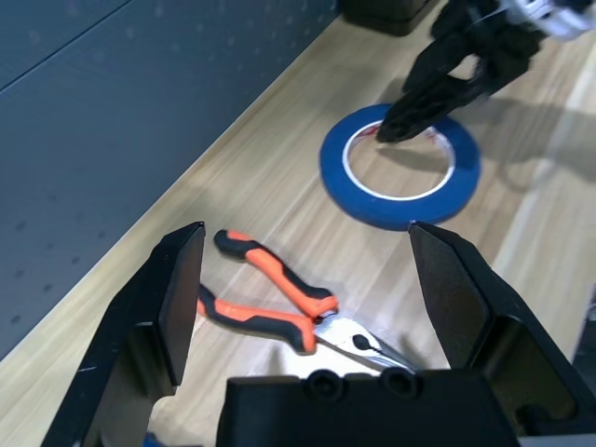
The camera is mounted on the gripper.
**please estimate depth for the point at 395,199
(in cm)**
29.6 cm

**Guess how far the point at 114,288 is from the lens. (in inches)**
10.9 in

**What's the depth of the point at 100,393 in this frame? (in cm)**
6.4 cm

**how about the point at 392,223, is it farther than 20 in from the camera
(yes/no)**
No

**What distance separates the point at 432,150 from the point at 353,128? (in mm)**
74 mm

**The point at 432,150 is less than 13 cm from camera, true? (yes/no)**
No

